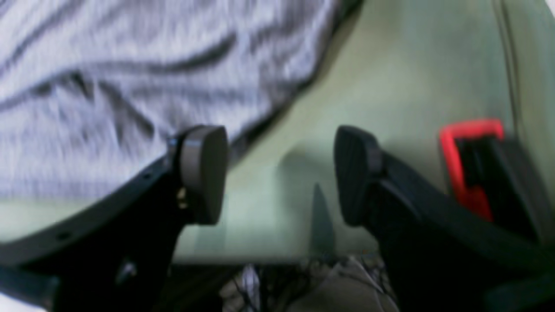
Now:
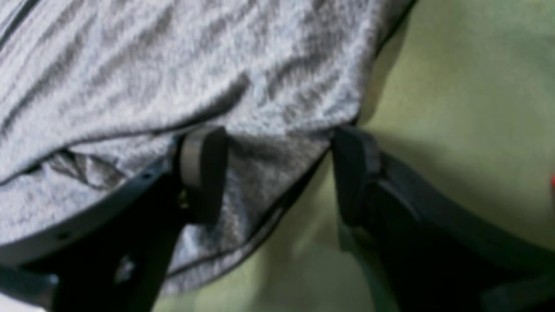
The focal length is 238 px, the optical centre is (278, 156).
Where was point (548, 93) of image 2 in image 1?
[447, 64]
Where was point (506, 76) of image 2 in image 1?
[422, 48]
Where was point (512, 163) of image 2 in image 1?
[413, 109]
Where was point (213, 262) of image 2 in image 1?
hidden
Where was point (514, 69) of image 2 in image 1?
[429, 44]
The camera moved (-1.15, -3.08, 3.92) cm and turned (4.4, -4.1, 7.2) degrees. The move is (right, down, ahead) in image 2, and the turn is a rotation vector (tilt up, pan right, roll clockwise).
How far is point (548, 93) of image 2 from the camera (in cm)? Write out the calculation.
Match in image 1: (447, 64)
Lens distortion: too large to triangulate
Estimated depth ≈ 10.0 cm
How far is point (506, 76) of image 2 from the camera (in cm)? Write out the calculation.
Match in image 1: (422, 48)
Lens distortion: small
With the camera's turn undone = (422, 48) rotated by (-4.4, 4.1, -7.2) degrees = (427, 47)
Disparity in x = 427 − 506 = -79 px
Pixels from centre = 427 − 278 = 149 px
Depth = (focal length × move right − pixels from centre × move ahead) ÷ disparity = (238 × (-1.15) − 149 × 3.92) ÷ (-79) = (-273.7 − 584.08) ÷ (-79) = -857.78 ÷ (-79) = 10.9 cm
